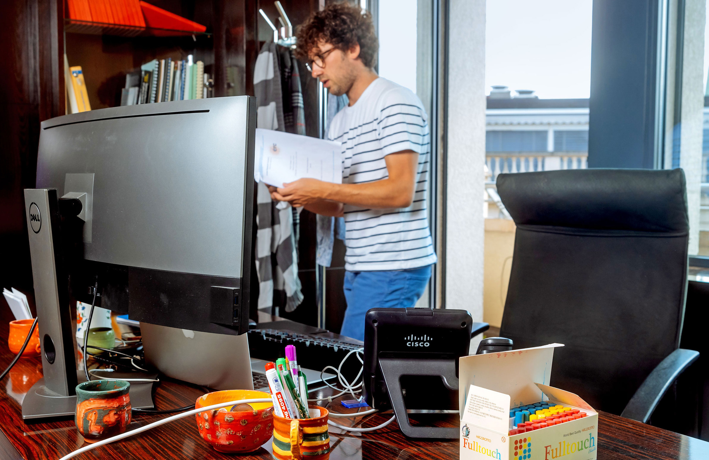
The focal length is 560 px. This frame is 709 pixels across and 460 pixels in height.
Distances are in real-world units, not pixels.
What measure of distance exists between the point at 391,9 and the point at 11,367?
99.0 inches

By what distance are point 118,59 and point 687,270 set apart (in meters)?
2.30

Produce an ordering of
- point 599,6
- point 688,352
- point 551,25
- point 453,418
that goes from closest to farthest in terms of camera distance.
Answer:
point 453,418 < point 688,352 < point 599,6 < point 551,25

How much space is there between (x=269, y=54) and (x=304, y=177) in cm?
107

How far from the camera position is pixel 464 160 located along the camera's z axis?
111 inches

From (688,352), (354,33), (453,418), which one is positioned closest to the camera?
(453,418)

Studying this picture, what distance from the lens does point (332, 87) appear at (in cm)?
178

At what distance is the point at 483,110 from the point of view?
9.07ft

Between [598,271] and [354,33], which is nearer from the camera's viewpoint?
[598,271]

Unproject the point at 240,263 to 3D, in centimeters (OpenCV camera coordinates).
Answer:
(-15, 4, 73)

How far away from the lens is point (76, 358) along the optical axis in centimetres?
92

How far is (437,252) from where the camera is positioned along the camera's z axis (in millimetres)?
2892

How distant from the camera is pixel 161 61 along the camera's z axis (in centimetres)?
245

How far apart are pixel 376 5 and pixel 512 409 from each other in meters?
2.61

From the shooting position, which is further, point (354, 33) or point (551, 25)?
point (551, 25)

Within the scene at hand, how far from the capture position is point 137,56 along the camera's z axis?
2.48 metres

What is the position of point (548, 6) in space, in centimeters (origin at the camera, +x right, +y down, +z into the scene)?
(89, -102, 255)

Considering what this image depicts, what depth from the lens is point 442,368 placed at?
2.72 ft

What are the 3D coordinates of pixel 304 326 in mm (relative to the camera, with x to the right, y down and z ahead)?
(-127, 247, 1432)

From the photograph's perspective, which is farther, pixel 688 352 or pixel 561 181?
pixel 561 181

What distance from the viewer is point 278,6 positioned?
2.50 meters

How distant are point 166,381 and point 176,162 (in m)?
0.43

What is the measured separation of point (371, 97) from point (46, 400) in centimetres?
119
